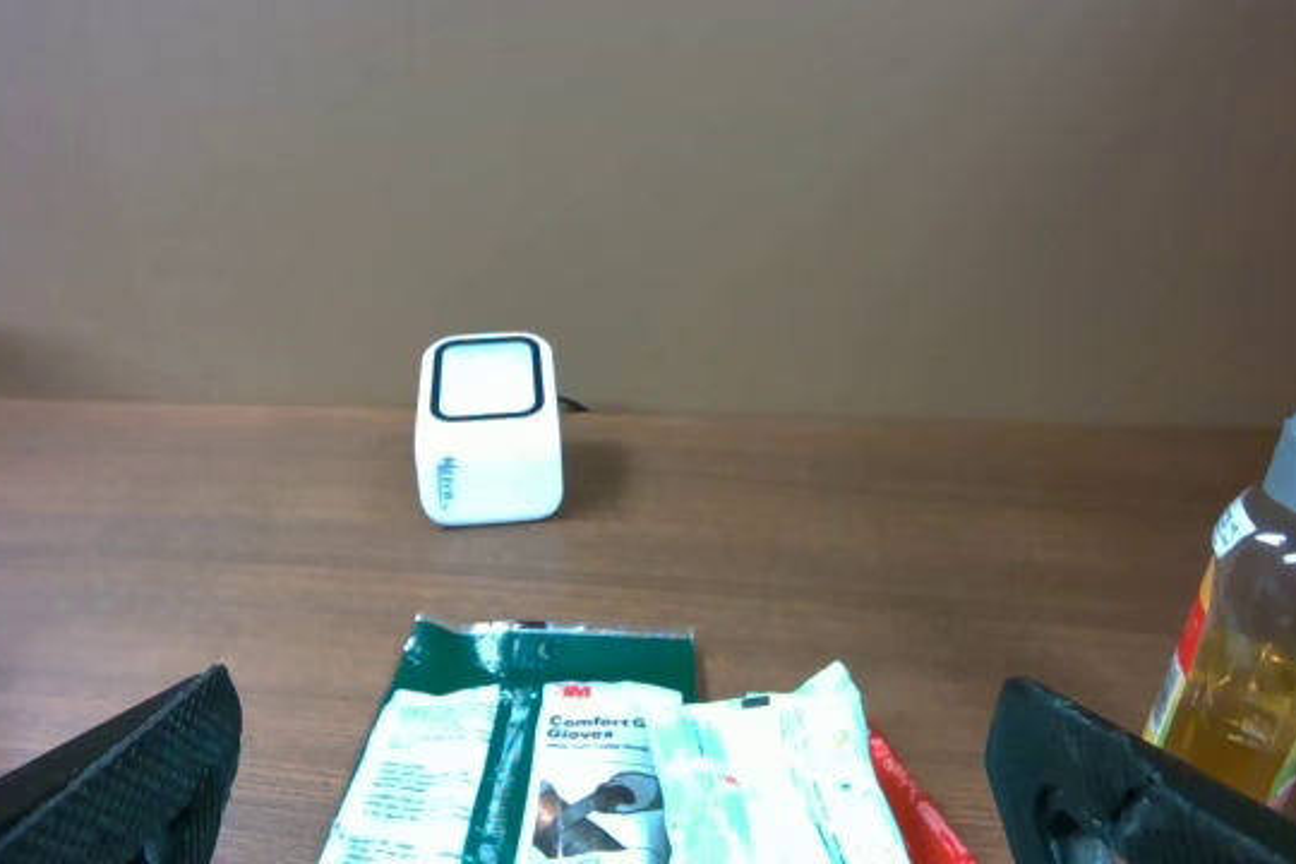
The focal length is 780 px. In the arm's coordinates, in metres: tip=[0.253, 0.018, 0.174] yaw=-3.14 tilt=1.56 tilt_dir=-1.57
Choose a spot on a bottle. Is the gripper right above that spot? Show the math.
Bottle: at (1285, 613)
Where the gripper would land: below the picture
Error right in the picture ~ 0.199 m
Error up in the picture ~ 0.117 m
Picture right, in the arm's axes = (cos(yaw), sin(yaw)) = (cos(-3.14), sin(-3.14)) = (-1.000, -0.002)
Picture up, in the arm's axes = (-sin(yaw), cos(yaw)) = (0.002, -1.000)
Move = error right * picture right + error up * picture up = 0.199 * (-1.000, -0.002) + 0.117 * (0.002, -1.000) = (-0.199, -0.117) m
Target = tip + move = (0.253, 0.018) + (-0.199, -0.117) = (0.054, -0.099) m
Length of the move = sqrt((-0.199)**2 + (-0.117)**2) = 0.231 m
Lined up (within 0.02 m)? 0.231 >= 0.02, so no
